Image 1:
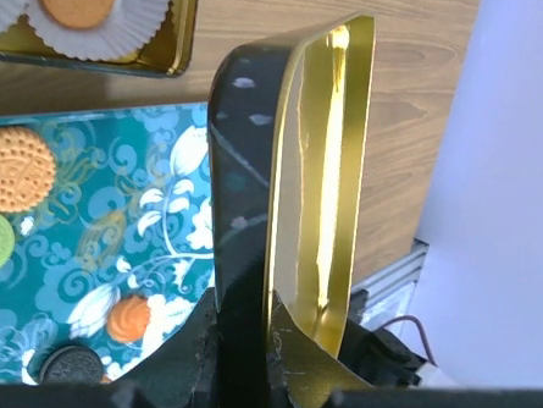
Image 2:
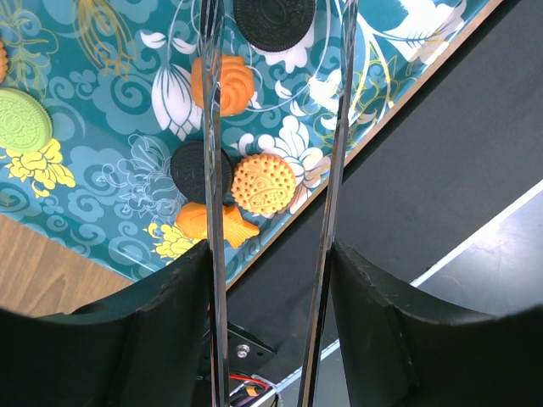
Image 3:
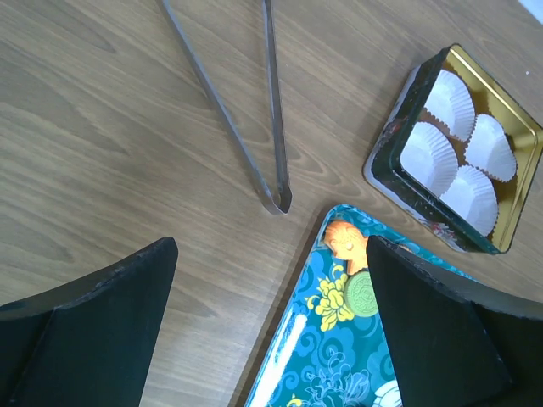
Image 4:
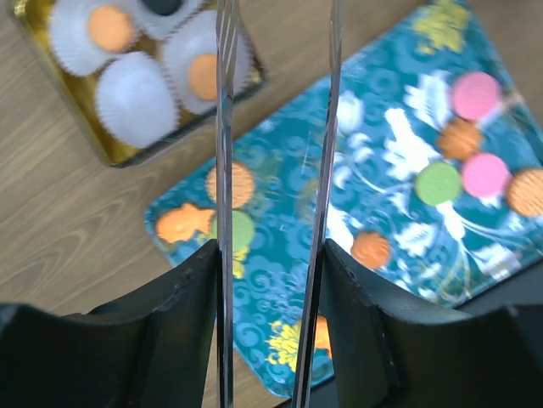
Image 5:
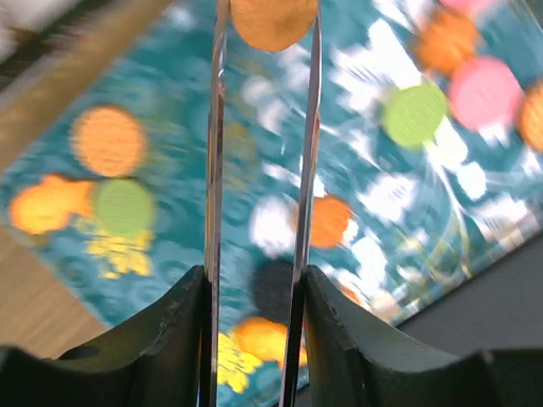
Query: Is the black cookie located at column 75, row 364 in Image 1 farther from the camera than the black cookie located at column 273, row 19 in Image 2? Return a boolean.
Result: True
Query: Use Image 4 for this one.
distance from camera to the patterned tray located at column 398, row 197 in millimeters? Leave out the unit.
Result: 341
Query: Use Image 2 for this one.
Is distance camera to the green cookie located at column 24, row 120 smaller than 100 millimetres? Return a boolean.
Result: False
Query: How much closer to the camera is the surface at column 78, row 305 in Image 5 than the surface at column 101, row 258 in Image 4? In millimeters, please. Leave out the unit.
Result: 49
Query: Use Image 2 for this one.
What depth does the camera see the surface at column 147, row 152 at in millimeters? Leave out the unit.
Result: 243
